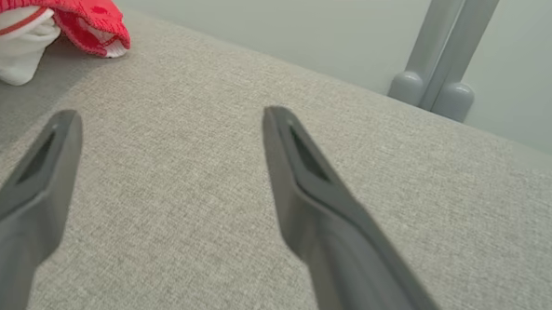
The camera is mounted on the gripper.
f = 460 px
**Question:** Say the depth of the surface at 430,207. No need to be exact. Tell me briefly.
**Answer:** 270 millimeters.

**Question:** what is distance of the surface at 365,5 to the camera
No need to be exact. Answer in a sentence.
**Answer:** I'd estimate 620 millimeters.

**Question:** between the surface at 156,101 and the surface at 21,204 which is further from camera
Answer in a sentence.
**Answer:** The surface at 156,101 is the farther one.

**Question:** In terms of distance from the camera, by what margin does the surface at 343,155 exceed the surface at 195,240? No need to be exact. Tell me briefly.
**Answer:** About 74 millimeters.

